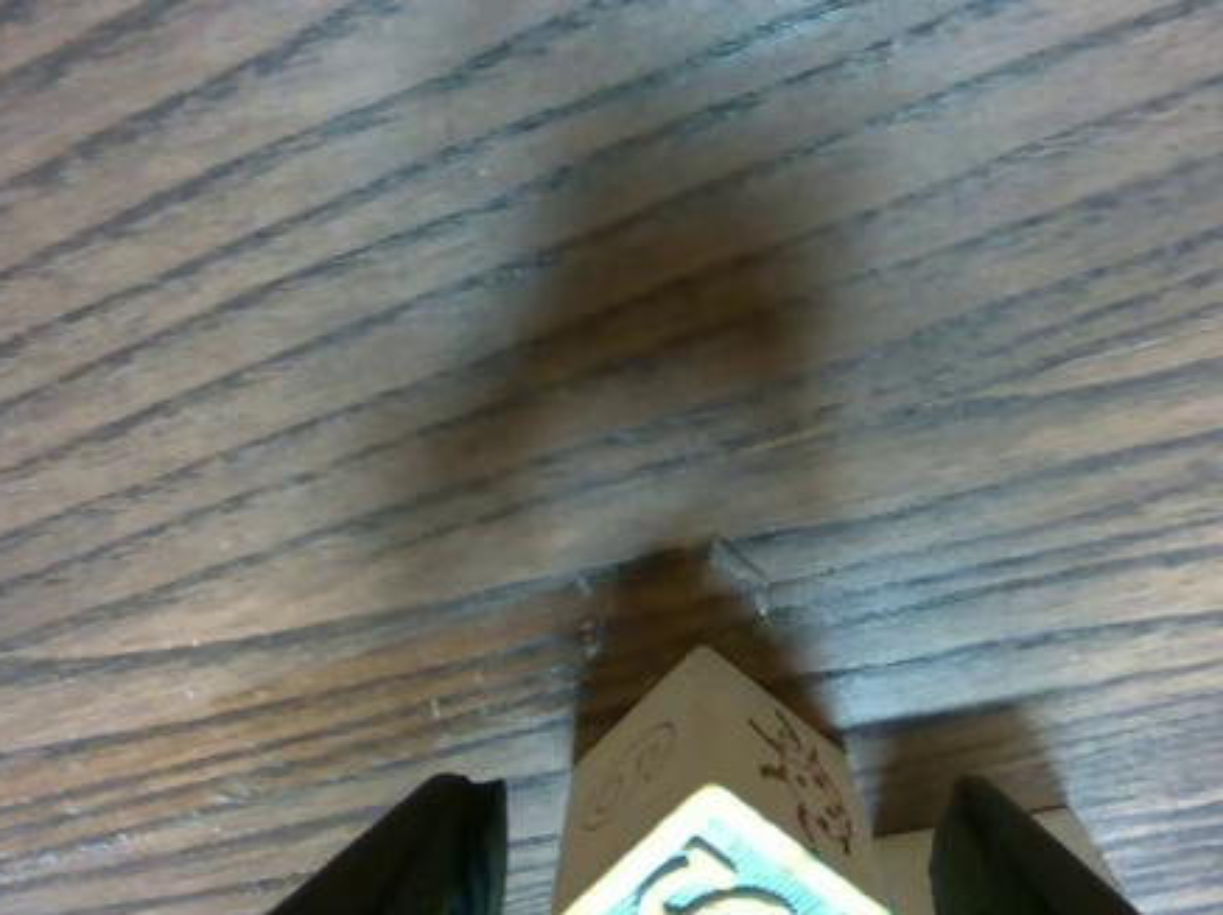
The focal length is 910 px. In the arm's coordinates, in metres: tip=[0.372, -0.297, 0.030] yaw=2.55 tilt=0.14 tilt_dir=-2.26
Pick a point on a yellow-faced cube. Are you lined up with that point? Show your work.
Yellow-faced cube: pixel (720, 896)
Where the gripper would land: (679, 773)
Gap right in the picture ≈ 0.005 m
Gap up in the picture ≈ -0.015 m
Picture right, in the arm's axes = (cos(yaw), sin(yaw)) = (cos(2.55), sin(2.55)) = (-0.830, 0.558)
Picture up, in the arm's axes = (-sin(yaw), cos(yaw)) = (-0.558, -0.830)
Move = gap right × picture right + gap up × picture up = 0.005 × (-0.830, 0.558) + (-0.015) × (-0.558, -0.830) = (0.004, 0.015) m
Target = tip + move = (0.372, -0.297) + (0.004, 0.015) = (0.376, -0.282) m
Length of the move = √(0.004² + 0.015²) = 0.016 m
Lined up (within 0.02 m)? 0.016 < 0.02, so yes
